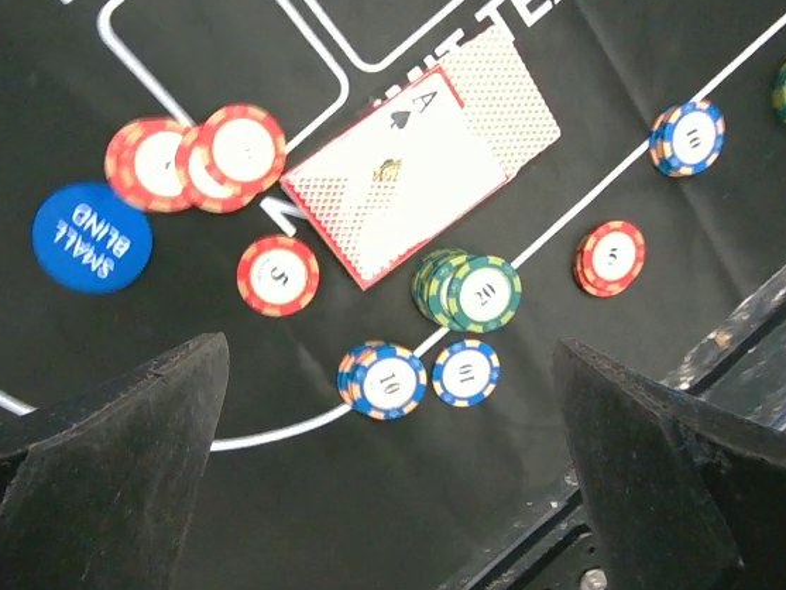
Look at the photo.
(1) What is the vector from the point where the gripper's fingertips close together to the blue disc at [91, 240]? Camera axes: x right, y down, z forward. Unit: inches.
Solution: (-5.3, -1.4, 3.8)
